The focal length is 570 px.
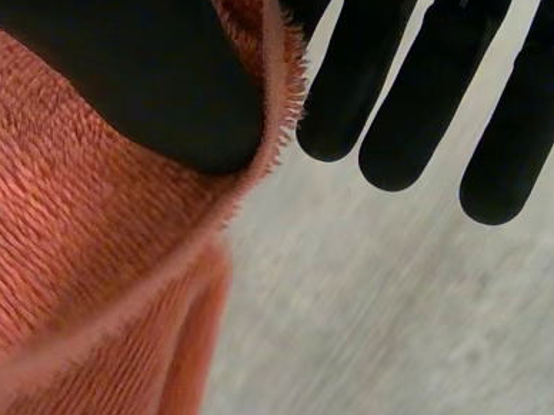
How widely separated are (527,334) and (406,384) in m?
0.131

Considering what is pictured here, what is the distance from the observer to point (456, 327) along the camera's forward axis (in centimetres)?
56.1

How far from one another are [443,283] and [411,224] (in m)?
0.073

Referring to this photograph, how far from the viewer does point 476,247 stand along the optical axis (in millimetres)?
573

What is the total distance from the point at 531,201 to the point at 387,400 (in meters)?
0.253

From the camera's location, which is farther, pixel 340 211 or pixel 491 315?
pixel 340 211

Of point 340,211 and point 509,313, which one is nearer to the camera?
point 509,313

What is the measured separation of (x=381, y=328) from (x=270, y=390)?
14.6cm

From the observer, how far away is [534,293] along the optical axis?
0.536 metres

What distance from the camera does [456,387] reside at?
1.791ft

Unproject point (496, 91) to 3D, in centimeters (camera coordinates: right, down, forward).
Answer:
(24.4, -12.9, 60.7)

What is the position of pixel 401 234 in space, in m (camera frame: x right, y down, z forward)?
(0.138, 0.030, 0.614)

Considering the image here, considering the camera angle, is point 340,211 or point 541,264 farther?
point 340,211

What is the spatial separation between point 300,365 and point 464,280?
0.204 m

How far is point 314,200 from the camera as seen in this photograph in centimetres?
67.4

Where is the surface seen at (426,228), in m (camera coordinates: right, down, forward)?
(0.163, 0.023, 0.603)

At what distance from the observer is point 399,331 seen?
1.925 ft

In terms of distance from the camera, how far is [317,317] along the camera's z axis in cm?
63.2

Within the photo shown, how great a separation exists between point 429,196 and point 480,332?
0.512 feet

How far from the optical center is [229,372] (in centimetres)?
66.4

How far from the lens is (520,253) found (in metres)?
0.552
